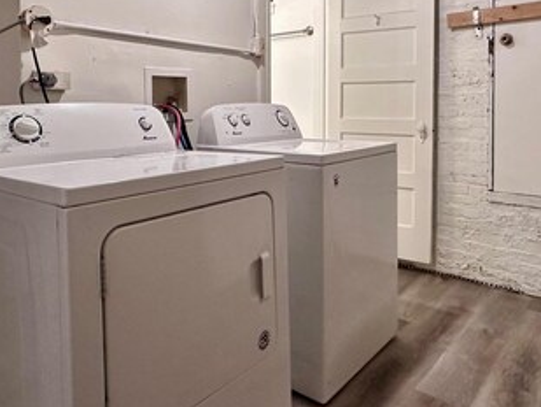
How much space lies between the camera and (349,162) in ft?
6.18

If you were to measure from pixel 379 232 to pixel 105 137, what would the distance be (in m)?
1.27

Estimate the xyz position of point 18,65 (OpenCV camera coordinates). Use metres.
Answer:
(-0.95, -0.52, 1.56)

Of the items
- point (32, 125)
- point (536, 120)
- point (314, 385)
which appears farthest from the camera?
point (536, 120)

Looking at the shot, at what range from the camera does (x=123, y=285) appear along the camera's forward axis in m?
1.05

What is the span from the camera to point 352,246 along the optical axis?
195 cm

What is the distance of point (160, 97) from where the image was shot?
2.10 metres

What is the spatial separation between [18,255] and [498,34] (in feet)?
9.24

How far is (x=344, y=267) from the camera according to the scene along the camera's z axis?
75.4 inches

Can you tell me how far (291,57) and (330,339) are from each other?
2.44m

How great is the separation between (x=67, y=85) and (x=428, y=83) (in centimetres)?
224

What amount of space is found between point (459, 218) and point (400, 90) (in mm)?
908

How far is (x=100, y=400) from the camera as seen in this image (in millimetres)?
1060

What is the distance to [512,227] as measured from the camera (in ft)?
9.60

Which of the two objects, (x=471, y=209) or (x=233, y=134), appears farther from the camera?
(x=471, y=209)

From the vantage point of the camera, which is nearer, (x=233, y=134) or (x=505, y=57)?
(x=233, y=134)

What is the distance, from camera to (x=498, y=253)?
9.85 ft

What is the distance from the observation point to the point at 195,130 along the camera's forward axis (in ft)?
7.45

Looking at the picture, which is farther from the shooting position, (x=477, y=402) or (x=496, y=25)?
(x=496, y=25)

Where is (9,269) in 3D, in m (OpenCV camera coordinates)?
(-0.64, 0.15, 1.11)

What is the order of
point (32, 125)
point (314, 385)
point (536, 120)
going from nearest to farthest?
1. point (32, 125)
2. point (314, 385)
3. point (536, 120)

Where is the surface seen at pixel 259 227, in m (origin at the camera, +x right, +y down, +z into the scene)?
(-0.04, 0.06, 1.41)

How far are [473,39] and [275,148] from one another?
1.66 metres
